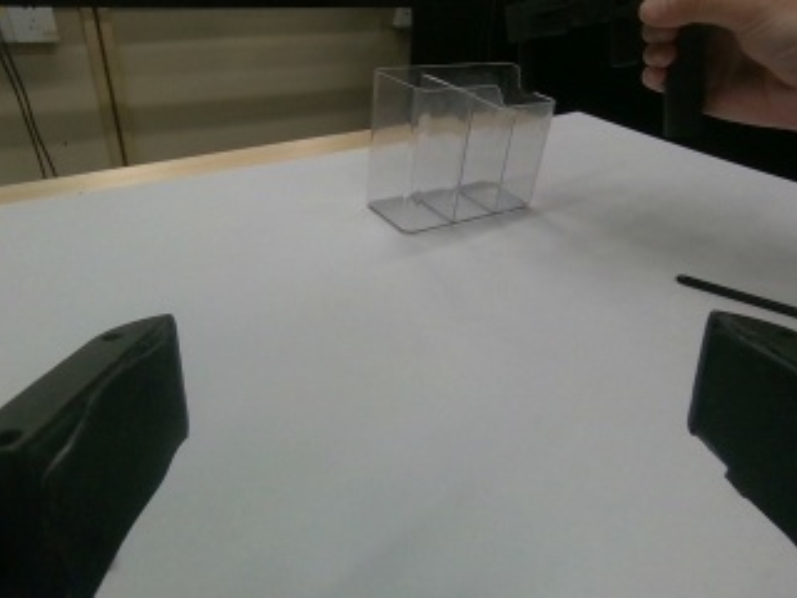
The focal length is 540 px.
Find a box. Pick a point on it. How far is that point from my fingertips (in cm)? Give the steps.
Where the fingertips would meet: pixel (430, 335), depth ≈ 11.4 cm
Box: pixel (459, 143), depth ≈ 36.5 cm
Ahead = object depth - fingertip depth = 36.5 - 11.4 = 25.1 cm
Right of the fingertips ≈ 4.1 cm
Down from the fingertips ≈ -11.3 cm
Straight-line distance = √(ahead² + right² + down²) = √(25.1² + 4.1² + (-11.3)²) = 27.8 cm
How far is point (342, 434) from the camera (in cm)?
23.0
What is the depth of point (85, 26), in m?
1.237
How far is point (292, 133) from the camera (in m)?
1.703
